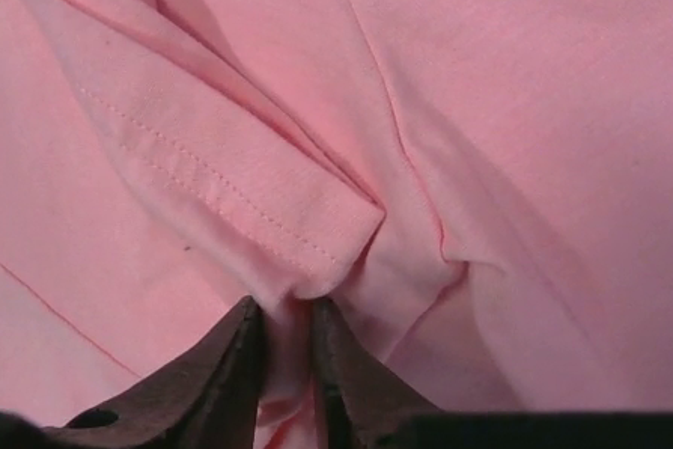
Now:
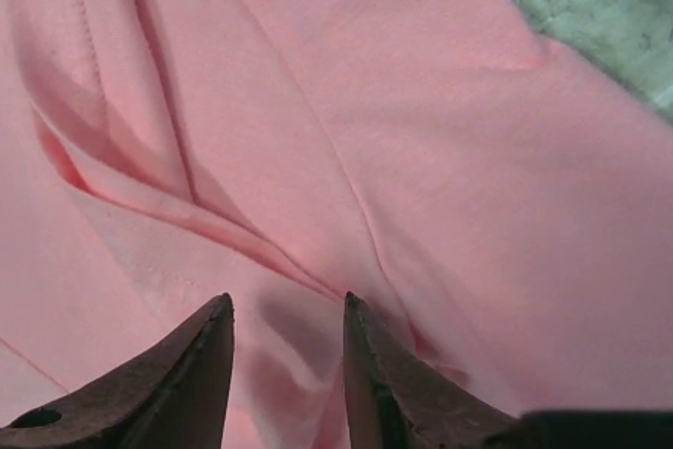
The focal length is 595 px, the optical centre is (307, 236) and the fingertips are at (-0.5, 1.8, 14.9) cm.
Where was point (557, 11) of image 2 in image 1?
out of view
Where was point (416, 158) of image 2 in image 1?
[451, 8]
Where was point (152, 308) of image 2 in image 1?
[137, 187]
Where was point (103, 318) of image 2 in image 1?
[83, 218]
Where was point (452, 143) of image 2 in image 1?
out of view
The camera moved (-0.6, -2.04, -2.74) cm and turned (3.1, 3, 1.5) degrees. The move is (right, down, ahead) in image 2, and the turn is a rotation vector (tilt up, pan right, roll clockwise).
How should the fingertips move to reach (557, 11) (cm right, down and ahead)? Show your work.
In image 1: out of view, so can't triangulate
Depth ≈ 13.6 cm
Right of the camera = (x − centre x) × depth / focal length = (557 − 307) × 13.6 / 595 = 5.7 cm
Down from the camera = (y − centre y) × depth / focal length = (11 − 236) × 13.6 / 595 = -5.1 cm
From the fingertips = (right, down, depth) − fingertips = (5.7, -5.1, 13.6) − (-0.5, 1.8, 14.9) = (6.2, -6.9, -1.3) cm
Would the fingertips close on that exact spot? no
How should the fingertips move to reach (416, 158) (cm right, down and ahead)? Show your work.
In image 1: (451, 8)
Lens distortion: small
Without the rotation = (451, 8) rotated by (-3.1, -3, -1.5) degrees = (411, 43)
Disparity in y = 43 − 158 = -115 px
Pixels from centre = 43 − 236 = -193 px
Depth = (focal length × move down − pixels from centre × move ahead) / disparity = (595 × (-2.04) − (-193) × (-2.74)) / (-115) = (-1213.8 − 528.82) / (-115) = -1742.62 / (-115) = 15.2 cm
Right of the camera = (x − centre x) × depth / focal length = (416 − 307) × 15.2 / 595 = 2.8 cm
Down from the camera = (y − centre y) × depth / focal length = (158 − 236) × 15.2 / 595 = -2.0 cm
From the fingertips = (right, down, depth) − fingertips = (2.8, -2.0, 15.2) − (-0.5, 1.8, 14.9) = (3.3, -3.8, 0.3) cm
Would the fingertips close on that exact spot? no
